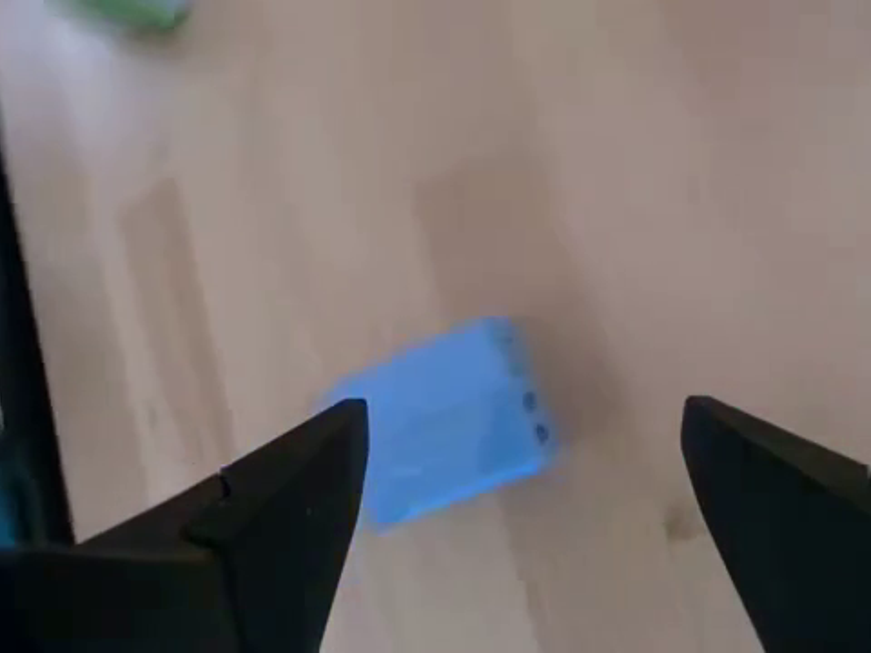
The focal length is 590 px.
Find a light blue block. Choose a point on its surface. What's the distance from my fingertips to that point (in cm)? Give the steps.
Where the fingertips would meet: at (533, 423), depth ≈ 10.9 cm
Light blue block: at (461, 419), depth ≈ 16.4 cm
Ahead = object depth - fingertip depth = 16.4 - 10.9 = 5.5 cm
Right of the fingertips ≈ -1.5 cm
Down from the fingertips ≈ 0.8 cm
Straight-line distance = √(ahead² + right² + down²) = √(5.5² + (-1.5)² + 0.8²) = 5.8 cm
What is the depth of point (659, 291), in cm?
17.4
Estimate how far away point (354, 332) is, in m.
0.21
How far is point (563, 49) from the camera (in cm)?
18.5
